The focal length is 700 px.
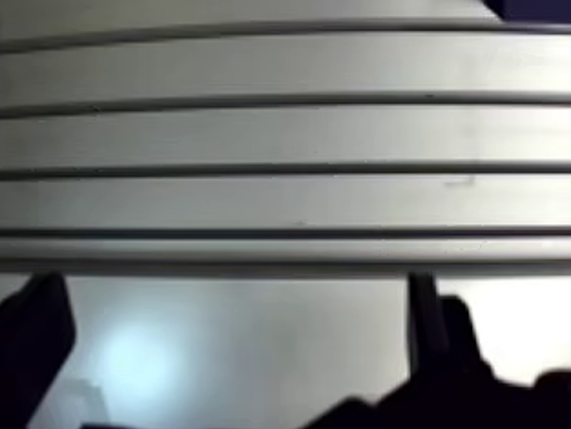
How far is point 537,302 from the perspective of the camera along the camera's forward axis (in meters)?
0.501

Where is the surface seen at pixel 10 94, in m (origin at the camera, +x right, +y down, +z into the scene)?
(-0.210, -0.090, 0.496)

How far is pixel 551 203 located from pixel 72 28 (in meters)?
0.365

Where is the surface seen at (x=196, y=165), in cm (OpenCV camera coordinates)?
(-6.5, -3.6, 50.6)

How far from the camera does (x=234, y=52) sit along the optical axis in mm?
463

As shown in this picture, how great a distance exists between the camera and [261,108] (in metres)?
0.478

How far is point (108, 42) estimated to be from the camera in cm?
47.4

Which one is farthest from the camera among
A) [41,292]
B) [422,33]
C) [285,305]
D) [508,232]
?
[285,305]

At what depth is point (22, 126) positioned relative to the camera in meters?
0.506

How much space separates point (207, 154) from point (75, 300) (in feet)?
0.550

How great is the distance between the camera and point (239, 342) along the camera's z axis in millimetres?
546

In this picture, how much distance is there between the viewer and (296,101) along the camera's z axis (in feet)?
1.563

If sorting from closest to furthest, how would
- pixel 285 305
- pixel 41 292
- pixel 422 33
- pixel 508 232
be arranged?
pixel 41 292
pixel 422 33
pixel 508 232
pixel 285 305

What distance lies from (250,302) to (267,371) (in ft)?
0.217

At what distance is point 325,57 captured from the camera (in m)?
0.457

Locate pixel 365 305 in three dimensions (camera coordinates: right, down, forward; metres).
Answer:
(0.060, 0.068, 0.518)

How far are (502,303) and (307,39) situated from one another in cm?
24.1

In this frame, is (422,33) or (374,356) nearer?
(422,33)

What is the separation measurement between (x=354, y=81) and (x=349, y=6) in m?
0.051

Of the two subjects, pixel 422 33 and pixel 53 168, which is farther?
pixel 53 168

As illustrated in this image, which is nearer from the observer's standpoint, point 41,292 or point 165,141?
point 41,292

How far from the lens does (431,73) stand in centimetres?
45.2

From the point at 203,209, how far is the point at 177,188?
2.4cm
